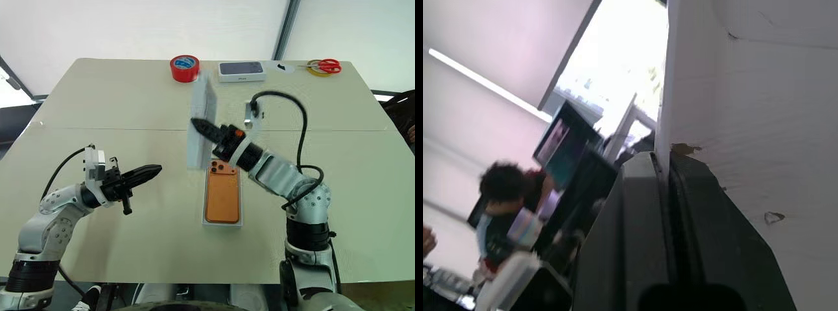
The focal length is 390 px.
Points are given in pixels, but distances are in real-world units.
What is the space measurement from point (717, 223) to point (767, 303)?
1.5cm

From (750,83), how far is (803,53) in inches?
0.79

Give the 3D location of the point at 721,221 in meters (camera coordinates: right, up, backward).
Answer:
(0.016, -0.012, -0.070)

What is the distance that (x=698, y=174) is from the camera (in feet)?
0.269

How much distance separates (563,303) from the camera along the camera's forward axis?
0.243 m

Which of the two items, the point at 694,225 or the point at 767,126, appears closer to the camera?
the point at 694,225

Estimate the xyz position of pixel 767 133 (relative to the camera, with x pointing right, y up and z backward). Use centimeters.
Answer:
(4.1, 0.7, -11.9)

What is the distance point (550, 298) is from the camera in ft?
0.787

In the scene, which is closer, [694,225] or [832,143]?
[694,225]

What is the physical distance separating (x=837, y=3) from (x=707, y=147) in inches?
2.48

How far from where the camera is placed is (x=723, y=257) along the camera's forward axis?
6.5cm

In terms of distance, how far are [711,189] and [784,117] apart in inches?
2.17

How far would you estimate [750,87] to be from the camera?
12.0cm

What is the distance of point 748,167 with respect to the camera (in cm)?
11.8

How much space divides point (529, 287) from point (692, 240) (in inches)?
7.52

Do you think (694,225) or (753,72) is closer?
(694,225)

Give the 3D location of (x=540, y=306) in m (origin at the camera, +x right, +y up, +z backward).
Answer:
(-0.053, -0.090, -0.235)

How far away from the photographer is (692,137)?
0.115 metres

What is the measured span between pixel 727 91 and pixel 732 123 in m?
0.010

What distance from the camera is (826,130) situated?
0.121 meters

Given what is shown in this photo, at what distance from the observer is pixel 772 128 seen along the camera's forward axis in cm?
11.9
